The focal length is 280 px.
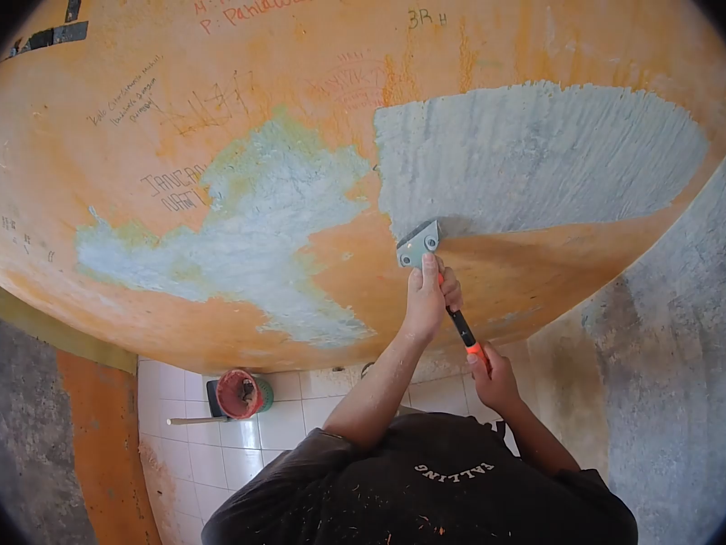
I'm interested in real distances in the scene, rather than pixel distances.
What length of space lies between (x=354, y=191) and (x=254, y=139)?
13.1 cm

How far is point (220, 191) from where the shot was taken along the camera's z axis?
285 millimetres

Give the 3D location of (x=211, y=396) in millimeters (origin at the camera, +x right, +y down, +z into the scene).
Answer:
(-978, 784, 1477)

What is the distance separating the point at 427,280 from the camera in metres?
0.385

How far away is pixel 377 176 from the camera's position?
299 millimetres

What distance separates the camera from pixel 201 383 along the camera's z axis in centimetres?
155.2

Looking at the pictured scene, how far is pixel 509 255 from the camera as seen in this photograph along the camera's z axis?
0.504 meters

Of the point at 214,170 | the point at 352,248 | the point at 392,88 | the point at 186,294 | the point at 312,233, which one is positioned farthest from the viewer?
the point at 186,294

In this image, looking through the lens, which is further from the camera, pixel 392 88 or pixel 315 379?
pixel 315 379

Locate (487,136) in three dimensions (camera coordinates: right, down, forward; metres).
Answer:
(0.131, -0.145, 0.250)

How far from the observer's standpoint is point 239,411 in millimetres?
1348

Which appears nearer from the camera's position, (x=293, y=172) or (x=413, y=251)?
(x=293, y=172)

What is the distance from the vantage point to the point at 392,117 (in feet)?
0.753

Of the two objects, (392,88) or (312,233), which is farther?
(312,233)

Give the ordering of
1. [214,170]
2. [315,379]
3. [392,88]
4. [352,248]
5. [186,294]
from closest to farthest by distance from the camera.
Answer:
[392,88] < [214,170] < [352,248] < [186,294] < [315,379]

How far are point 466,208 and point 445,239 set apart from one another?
79mm

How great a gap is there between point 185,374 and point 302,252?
1.856m

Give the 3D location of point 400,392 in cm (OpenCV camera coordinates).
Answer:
(5.7, 18.3, 39.6)

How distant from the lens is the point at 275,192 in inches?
11.94

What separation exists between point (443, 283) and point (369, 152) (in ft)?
0.727

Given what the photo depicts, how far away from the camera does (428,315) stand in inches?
15.00

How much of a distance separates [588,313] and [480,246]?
877 mm

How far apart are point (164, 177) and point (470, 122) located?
0.335 metres
